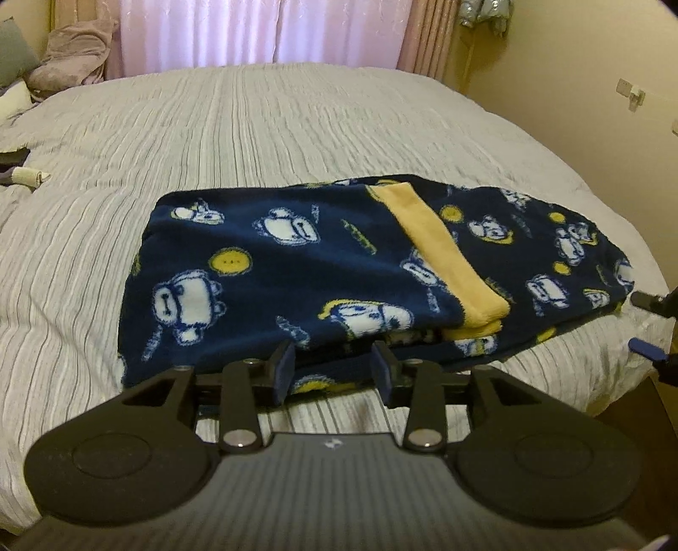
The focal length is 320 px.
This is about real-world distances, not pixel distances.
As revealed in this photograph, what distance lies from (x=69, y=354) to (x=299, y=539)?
0.271 m

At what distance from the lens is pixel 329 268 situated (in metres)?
0.246

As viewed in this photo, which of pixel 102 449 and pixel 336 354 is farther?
pixel 336 354

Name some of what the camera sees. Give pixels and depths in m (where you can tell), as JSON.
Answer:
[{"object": "yellow cuff", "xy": [440, 263], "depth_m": 0.268}, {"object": "crumpled pinkish blanket", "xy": [72, 54]}, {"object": "striped bedspread", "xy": [211, 140]}, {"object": "navy fleece garment", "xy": [296, 271], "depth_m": 0.240}, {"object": "grey pillow", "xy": [12, 51]}]

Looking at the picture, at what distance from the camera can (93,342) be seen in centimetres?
20.3

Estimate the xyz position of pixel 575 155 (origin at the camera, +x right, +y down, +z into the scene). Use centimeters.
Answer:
(128.3, -65.4, 124.4)

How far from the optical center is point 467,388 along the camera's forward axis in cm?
9.0

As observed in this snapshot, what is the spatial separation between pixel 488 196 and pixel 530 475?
432 millimetres

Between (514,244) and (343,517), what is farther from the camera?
(514,244)

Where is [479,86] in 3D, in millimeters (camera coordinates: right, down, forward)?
(956, -1258, 1658)

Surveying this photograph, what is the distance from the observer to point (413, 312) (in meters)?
0.216

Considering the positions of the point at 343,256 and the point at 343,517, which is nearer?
the point at 343,517

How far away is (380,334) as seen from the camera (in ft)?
0.679

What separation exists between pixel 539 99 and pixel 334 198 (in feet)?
5.916

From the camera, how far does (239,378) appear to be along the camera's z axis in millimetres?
92

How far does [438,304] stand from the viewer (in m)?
0.229

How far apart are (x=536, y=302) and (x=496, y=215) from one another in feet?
0.496

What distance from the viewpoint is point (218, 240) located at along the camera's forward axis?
9.64 inches
